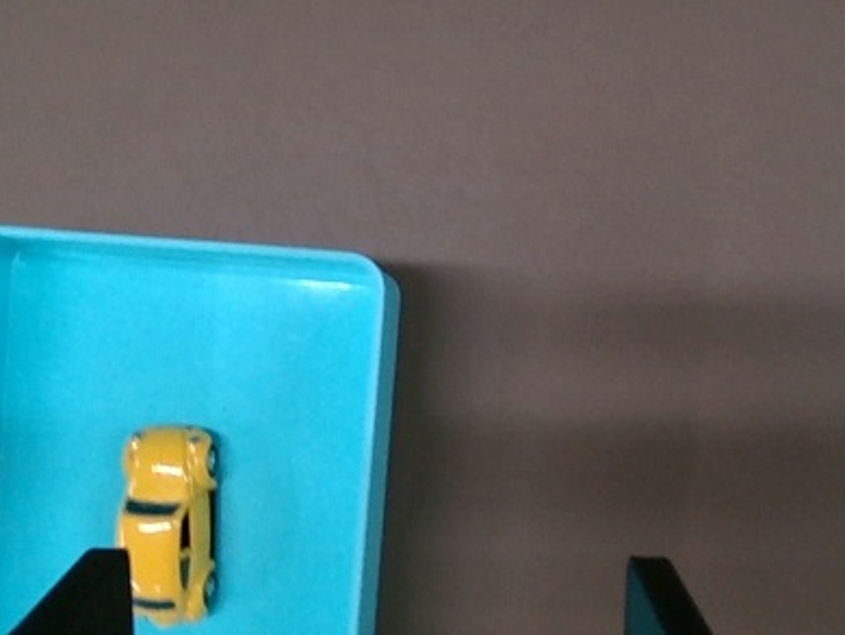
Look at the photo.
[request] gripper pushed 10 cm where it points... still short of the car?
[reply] Yep
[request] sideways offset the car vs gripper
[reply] 12.2 cm to the left
